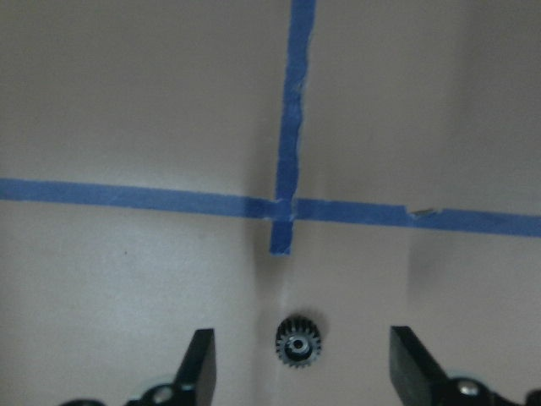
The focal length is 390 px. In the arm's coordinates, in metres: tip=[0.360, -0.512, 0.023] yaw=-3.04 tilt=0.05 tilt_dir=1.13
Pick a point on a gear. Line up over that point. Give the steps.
Gear: pixel (297, 334)
Going straight down, the gripper lands at: (298, 314)
Gap right in the picture ≈ -0.001 m
Gap up in the picture ≈ -0.008 m
Picture right, in the arm's axes = (cos(yaw), sin(yaw)) = (cos(-3.04), sin(-3.04)) = (-0.995, -0.101)
Picture up, in the arm's axes = (-sin(yaw), cos(yaw)) = (0.101, -0.995)
Move = gap right × picture right + gap up × picture up = -0.001 × (-0.995, -0.101) + (-0.008) × (0.101, -0.995) = (0.000, 0.008) m
New position = tip + move = (0.360, -0.512) + (0.000, 0.008) = (0.360, -0.504) m
Length of the move = √(0.000² + 0.008²) = 0.008 m
Lined up before the move (within 0.02 m)? 0.008 < 0.02, so yes
